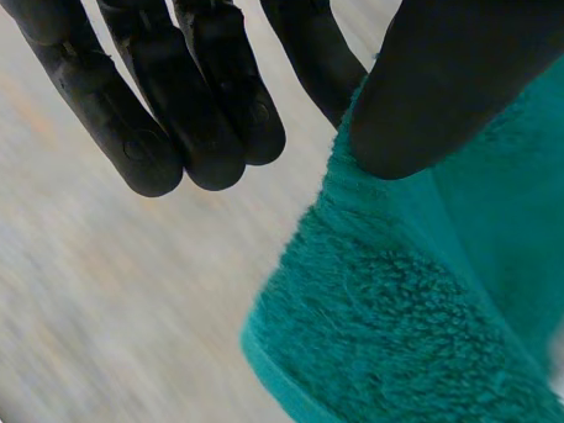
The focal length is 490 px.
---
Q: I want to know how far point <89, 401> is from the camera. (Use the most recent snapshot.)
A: 51.4 cm
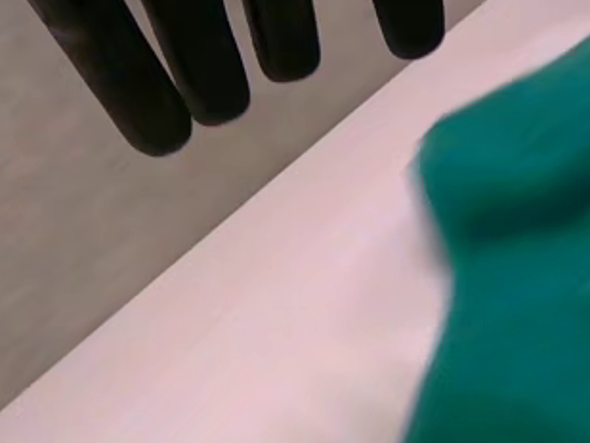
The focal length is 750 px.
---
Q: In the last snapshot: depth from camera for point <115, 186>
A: 63.8 cm
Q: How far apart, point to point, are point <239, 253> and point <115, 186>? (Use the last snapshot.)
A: 13.1 cm
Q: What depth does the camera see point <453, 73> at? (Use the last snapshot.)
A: 62.1 cm
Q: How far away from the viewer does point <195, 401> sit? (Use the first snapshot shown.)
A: 51.6 cm
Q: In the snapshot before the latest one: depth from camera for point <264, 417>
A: 51.7 cm
